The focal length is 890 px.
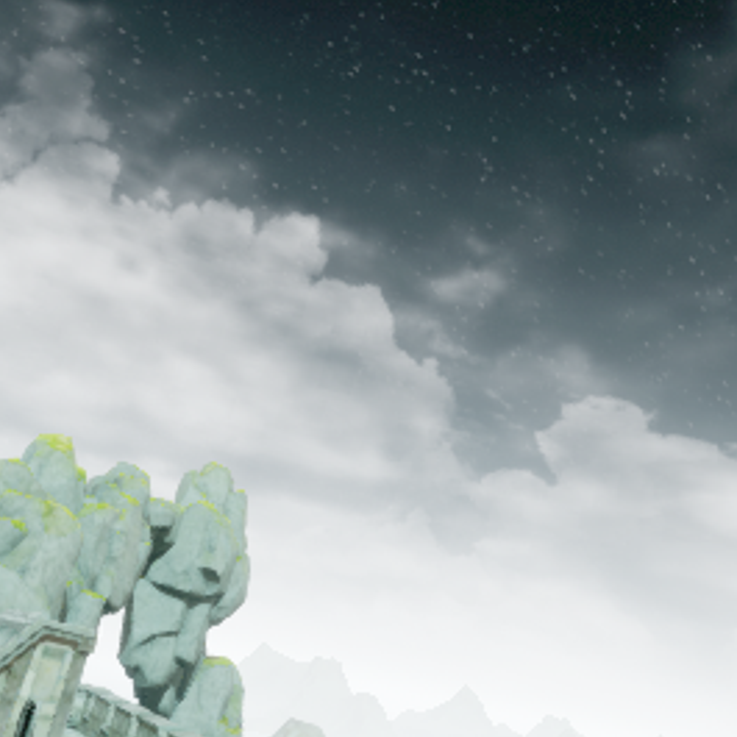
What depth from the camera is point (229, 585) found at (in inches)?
2179

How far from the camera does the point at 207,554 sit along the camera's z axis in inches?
2113

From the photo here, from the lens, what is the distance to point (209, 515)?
5484 centimetres

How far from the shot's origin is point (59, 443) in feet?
152

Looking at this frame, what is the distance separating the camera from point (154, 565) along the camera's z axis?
175ft

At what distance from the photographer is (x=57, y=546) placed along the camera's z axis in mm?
36927

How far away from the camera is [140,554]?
4789 centimetres

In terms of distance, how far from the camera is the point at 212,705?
56107 mm

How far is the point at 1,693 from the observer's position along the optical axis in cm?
1987
